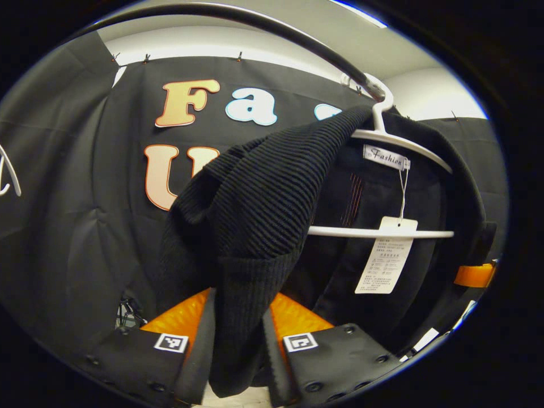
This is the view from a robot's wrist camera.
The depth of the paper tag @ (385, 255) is 0.140 m.
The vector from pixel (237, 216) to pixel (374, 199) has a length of 0.123 m.
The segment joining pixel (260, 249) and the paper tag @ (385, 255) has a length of 0.128 m.
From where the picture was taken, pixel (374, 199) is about 0.146 m away.
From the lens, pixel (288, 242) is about 0.088 m away.
